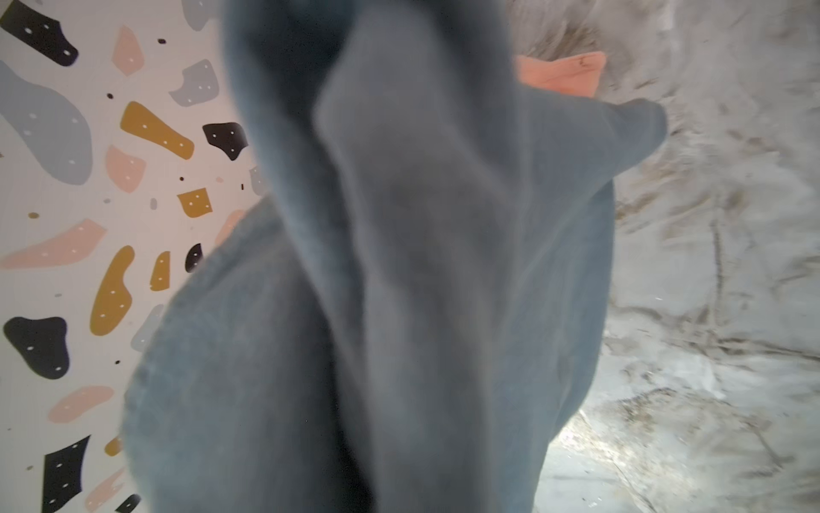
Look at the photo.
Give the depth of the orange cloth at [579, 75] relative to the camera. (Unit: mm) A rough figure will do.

189 mm

